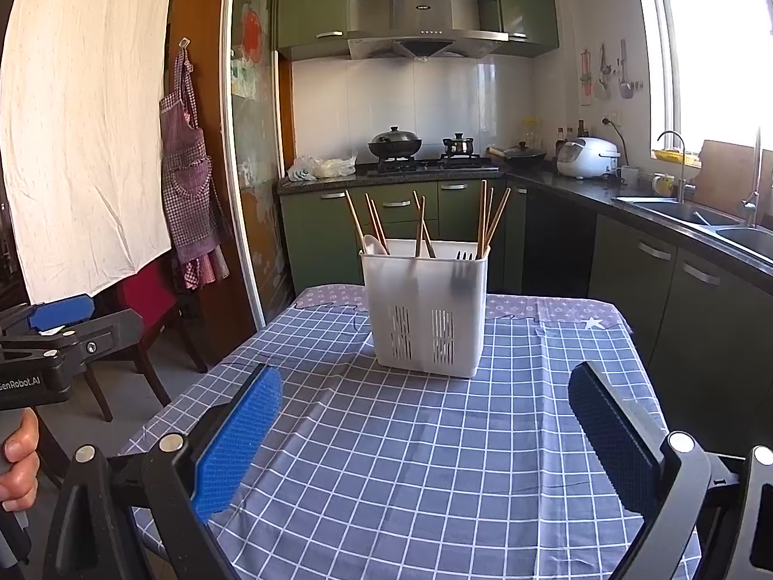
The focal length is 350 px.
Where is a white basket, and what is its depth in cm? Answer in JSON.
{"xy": [424, 303], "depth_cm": 39.7}
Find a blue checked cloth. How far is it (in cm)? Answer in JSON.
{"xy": [399, 502], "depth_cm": 26.1}
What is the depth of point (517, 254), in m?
1.913
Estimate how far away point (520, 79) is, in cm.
222.4
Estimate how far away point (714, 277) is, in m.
0.607
